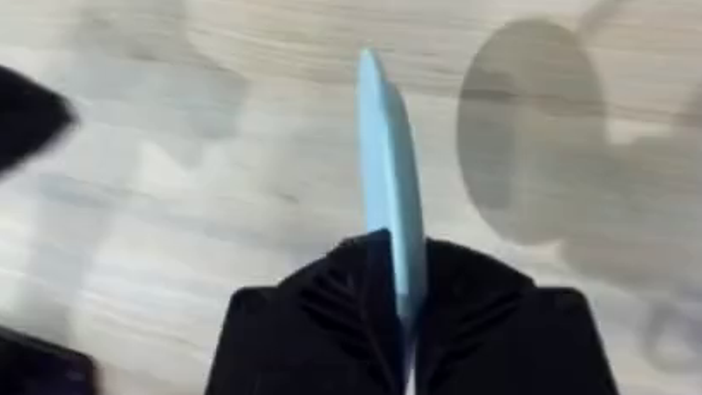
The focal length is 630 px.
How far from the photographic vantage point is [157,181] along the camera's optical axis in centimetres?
44.3

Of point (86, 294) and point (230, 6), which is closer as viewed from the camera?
point (230, 6)

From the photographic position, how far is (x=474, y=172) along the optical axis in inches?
13.40

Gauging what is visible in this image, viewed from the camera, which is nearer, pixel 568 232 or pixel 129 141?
pixel 568 232

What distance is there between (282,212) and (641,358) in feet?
0.747

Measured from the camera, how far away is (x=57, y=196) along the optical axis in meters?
0.490

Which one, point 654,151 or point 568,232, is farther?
point 568,232

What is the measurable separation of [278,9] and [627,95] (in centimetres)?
19.7

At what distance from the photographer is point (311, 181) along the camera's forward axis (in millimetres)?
388

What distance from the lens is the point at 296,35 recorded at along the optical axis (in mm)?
365

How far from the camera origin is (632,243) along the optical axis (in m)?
0.313

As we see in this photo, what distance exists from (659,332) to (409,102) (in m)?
0.182

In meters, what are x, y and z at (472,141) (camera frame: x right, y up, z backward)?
(0.066, 0.030, -0.336)

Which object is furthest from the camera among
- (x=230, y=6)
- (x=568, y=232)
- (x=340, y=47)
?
(x=230, y=6)

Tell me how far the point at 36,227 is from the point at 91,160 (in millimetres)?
89

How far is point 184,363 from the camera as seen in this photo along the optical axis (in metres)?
0.480

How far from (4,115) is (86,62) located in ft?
0.559

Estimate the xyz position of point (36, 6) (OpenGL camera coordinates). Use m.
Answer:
(-0.213, 0.131, -0.447)

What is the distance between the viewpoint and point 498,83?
0.321 metres

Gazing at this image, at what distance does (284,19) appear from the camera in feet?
1.202

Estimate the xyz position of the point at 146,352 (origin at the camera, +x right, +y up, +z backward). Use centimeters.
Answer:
(-15.6, -11.9, -49.5)

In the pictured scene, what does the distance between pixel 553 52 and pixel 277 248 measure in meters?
0.212

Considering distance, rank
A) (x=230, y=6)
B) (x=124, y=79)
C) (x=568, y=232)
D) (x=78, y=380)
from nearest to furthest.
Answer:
1. (x=568, y=232)
2. (x=230, y=6)
3. (x=124, y=79)
4. (x=78, y=380)
